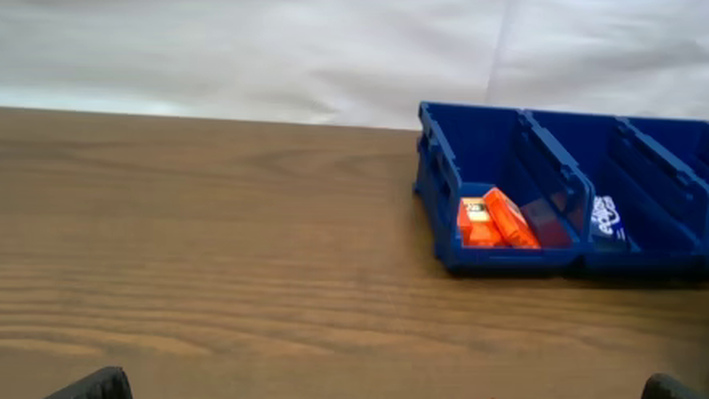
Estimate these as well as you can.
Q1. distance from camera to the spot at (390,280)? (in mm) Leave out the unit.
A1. 386

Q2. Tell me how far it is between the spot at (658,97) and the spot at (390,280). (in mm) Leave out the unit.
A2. 448

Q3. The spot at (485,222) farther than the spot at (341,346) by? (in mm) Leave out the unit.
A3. 100

